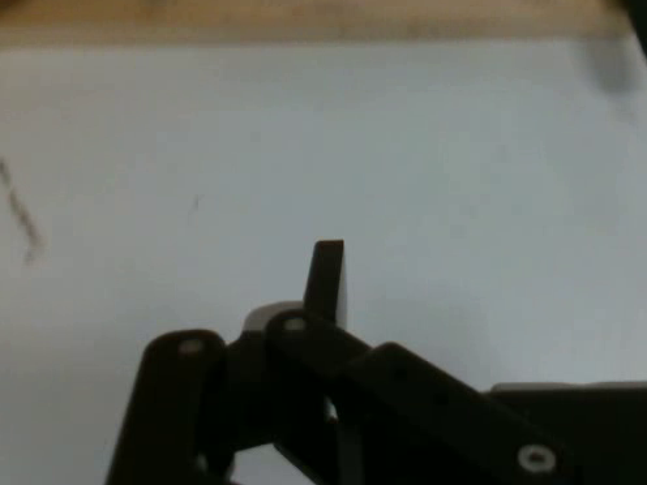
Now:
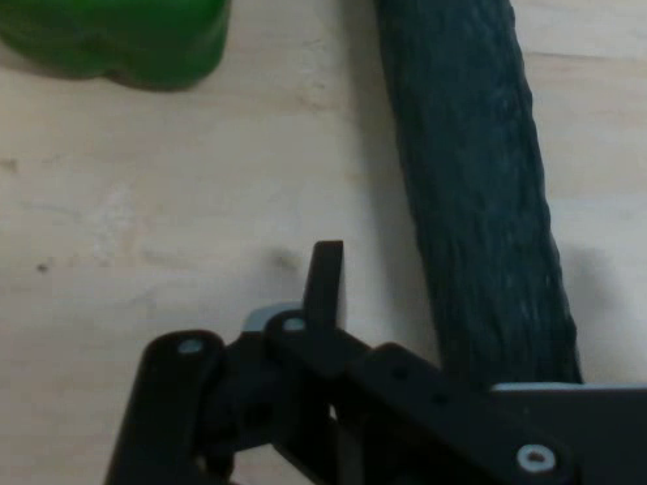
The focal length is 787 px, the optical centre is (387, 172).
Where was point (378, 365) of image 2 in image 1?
on the gripper
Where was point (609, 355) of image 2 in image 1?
out of view
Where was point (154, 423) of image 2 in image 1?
on the gripper
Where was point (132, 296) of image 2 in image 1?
out of view
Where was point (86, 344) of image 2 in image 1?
out of view
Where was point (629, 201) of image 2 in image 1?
out of view
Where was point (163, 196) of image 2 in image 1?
out of view
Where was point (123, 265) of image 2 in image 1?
out of view
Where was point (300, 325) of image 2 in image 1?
on the gripper
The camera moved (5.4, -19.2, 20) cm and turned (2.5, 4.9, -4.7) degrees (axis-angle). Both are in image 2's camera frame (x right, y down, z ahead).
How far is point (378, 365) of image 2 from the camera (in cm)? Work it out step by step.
Same point in image 1: it moves with the camera, so can't triangulate
Estimated depth ≈ 11.5 cm
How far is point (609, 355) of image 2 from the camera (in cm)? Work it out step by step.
Same point in image 1: out of view, so can't triangulate
Estimated depth ≈ 19.6 cm
